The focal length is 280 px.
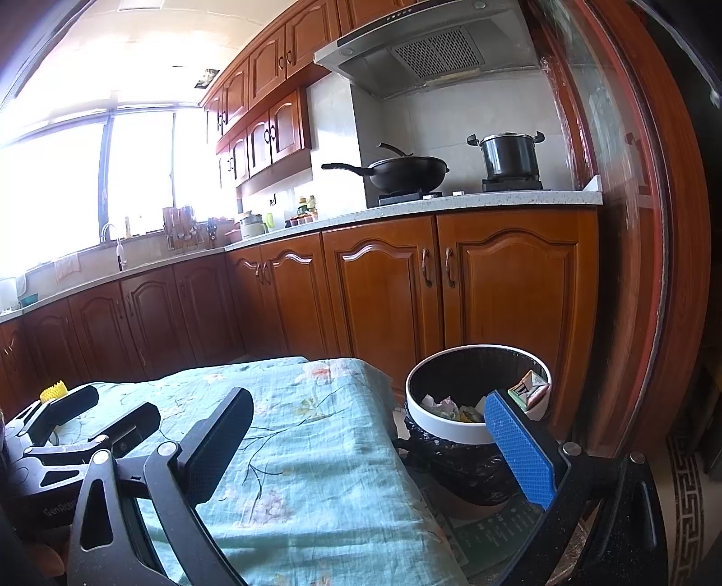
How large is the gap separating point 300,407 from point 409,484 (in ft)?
0.656

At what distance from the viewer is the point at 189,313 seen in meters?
1.387

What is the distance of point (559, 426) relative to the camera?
2.127ft

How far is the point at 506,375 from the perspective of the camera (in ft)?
1.311

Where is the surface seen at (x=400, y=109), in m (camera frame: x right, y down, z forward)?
(0.177, -1.042, 1.169)

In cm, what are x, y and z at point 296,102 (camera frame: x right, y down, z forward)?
(-39.2, -115.9, 120.2)

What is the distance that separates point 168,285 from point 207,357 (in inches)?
19.47

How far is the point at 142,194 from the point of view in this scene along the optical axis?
1.462 meters

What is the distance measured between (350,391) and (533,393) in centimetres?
24.8

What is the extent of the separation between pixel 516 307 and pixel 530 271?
0.107m

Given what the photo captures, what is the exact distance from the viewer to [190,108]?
1.575m

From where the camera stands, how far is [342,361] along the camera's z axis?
50.1 cm

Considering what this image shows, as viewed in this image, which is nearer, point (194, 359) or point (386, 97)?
point (386, 97)

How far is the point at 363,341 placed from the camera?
1.026 metres

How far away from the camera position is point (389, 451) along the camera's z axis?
269 mm

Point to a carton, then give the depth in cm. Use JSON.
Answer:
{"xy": [529, 388], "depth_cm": 26.3}

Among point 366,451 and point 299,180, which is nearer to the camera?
point 366,451

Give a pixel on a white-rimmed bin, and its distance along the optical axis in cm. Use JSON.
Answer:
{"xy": [451, 429], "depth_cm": 26.9}

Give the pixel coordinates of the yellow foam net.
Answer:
[53,391]

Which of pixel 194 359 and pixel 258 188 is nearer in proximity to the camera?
pixel 194 359
